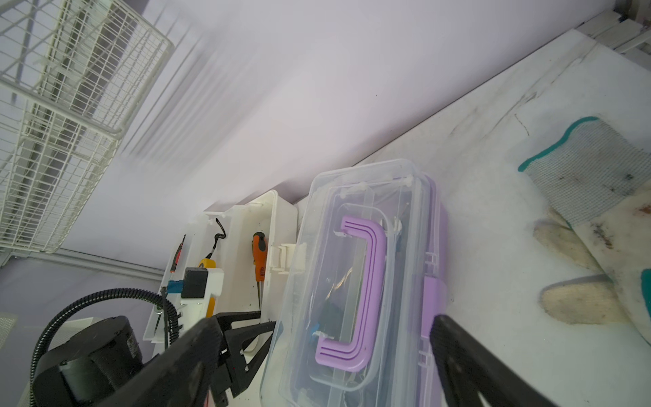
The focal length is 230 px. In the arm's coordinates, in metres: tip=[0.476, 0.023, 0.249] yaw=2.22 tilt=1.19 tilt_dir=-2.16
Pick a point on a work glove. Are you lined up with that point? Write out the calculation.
Work glove: pixel (582, 158)
Where the gripper would land, going straight down: (458, 356)
Error right in the image: about 0.155 m
Error up in the image: about 0.133 m
Image right, in the arm's axes = (cos(yaw), sin(yaw)) = (cos(2.22), sin(2.22)) = (-0.605, 0.797)
Image up, in the arm's axes = (-sin(yaw), cos(yaw)) = (-0.797, -0.605)
Move = error right * image right + error up * image up = 0.155 * (-0.605, 0.797) + 0.133 * (-0.797, -0.605) = (-0.200, 0.043) m
Target = tip + move = (0.476, 0.023) + (-0.200, 0.043) = (0.276, 0.066) m
Length of the move = sqrt((-0.200)^2 + 0.043^2) = 0.205 m
Lined up (within 0.02 m)? 0.205 >= 0.02, so no
